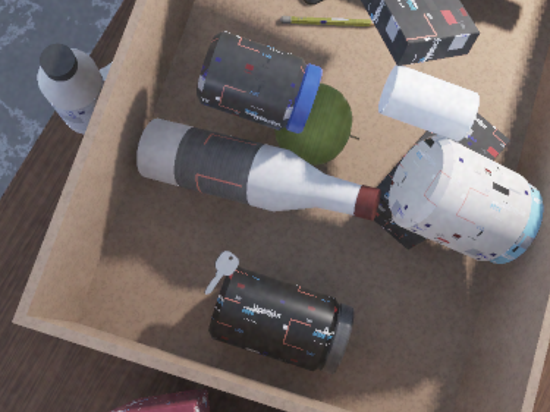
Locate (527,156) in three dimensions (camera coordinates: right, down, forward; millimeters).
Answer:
(260, -51, 741)

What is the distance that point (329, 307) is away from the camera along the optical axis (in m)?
0.662

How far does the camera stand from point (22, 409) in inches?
27.39

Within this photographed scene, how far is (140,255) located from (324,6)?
33.4 cm

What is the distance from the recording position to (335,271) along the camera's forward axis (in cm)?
73.2

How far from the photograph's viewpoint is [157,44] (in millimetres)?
683

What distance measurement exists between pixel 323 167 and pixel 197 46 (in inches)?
7.41

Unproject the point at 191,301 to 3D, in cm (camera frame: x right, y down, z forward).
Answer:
(-8.4, 9.6, 72.0)

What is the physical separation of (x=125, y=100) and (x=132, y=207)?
140 millimetres

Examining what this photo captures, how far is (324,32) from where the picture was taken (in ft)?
2.565

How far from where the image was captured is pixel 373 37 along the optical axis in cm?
78.4

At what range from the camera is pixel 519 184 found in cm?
63.1

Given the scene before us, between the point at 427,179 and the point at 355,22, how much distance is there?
24.5 centimetres

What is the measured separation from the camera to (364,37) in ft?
2.569

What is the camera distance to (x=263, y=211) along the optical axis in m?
0.741

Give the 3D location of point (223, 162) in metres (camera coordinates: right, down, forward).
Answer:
(-0.047, -0.041, 0.666)
